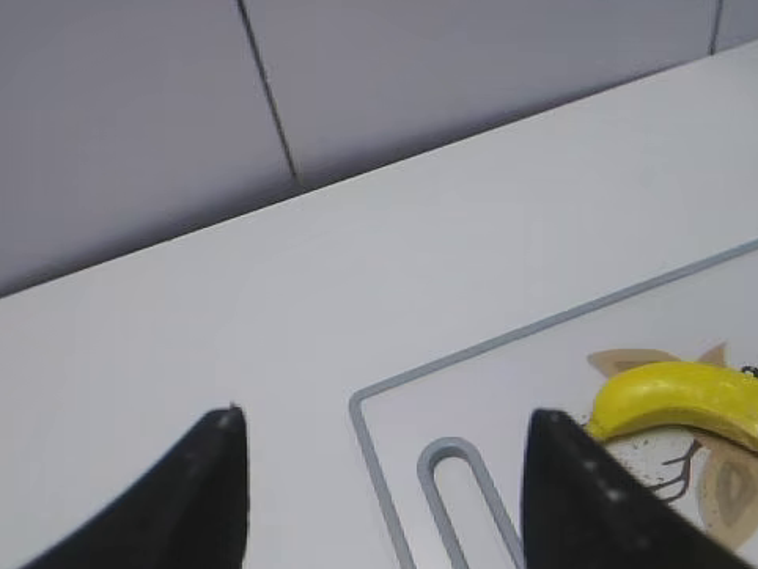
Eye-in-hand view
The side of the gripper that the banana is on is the right.
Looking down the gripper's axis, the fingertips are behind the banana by 11.1 inches.
